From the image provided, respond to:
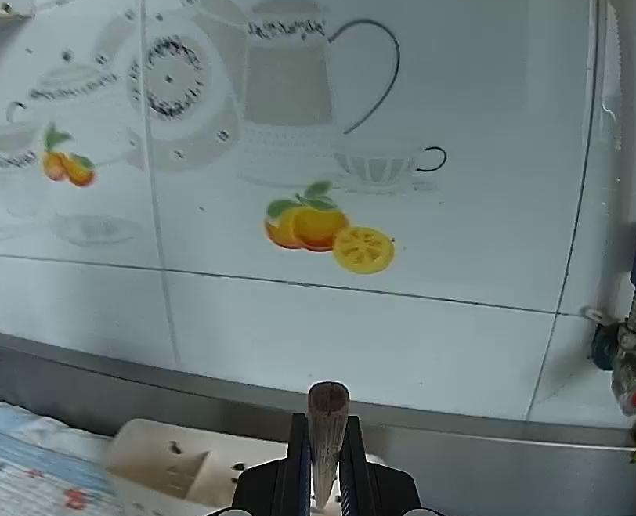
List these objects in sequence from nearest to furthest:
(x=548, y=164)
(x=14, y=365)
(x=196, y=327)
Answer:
(x=548, y=164) < (x=196, y=327) < (x=14, y=365)

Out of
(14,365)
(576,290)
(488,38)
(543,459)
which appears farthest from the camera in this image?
(14,365)

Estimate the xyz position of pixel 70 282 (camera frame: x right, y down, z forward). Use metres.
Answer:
(-0.252, 0.020, 0.445)

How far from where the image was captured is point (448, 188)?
1.073ft

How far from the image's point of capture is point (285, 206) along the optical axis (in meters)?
0.362

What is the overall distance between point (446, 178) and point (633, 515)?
1.262 feet

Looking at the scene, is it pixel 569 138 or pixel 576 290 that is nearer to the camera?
pixel 569 138

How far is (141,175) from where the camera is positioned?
38.0cm

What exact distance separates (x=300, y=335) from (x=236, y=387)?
0.088m

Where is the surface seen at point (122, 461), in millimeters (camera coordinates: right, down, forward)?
(-148, 150, 318)

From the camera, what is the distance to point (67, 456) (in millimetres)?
458

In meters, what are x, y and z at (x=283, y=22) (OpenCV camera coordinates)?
(-0.024, -0.166, 0.310)

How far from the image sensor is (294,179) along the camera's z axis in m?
0.352

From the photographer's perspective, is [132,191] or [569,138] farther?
[132,191]

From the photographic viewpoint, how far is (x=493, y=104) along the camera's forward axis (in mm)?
298

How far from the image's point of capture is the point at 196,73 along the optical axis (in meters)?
0.338

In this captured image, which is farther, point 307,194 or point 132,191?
point 132,191

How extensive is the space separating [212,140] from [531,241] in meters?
0.247

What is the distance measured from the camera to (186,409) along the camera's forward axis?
0.436 meters

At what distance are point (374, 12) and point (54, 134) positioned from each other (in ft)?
0.968

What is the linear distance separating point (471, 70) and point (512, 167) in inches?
2.83

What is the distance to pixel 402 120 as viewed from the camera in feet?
1.040

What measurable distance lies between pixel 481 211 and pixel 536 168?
0.051 m
